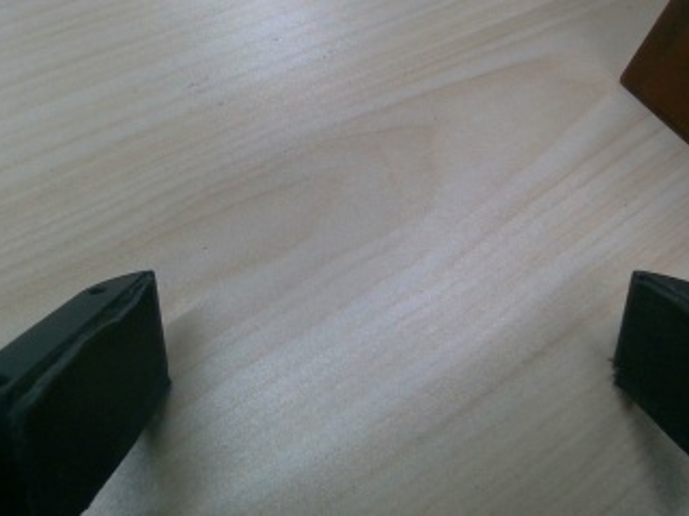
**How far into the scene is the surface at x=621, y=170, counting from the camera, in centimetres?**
12.3cm

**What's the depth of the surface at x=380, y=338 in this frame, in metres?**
0.104m

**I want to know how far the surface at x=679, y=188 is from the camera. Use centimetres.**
12.0cm

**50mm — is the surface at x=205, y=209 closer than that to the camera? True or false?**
false

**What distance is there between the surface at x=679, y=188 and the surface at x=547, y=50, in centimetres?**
5.7cm

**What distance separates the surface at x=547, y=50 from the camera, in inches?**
5.6in

